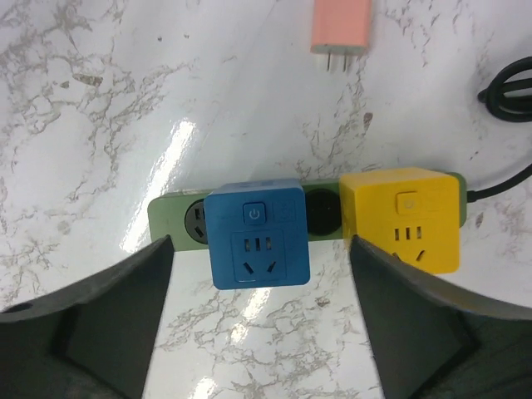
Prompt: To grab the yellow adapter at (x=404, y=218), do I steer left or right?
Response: Right.

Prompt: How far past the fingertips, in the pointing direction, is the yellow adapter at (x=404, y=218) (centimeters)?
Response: 3.2 cm.

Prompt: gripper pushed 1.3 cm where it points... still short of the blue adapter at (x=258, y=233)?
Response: Yes.

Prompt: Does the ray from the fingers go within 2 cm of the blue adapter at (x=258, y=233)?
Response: No.

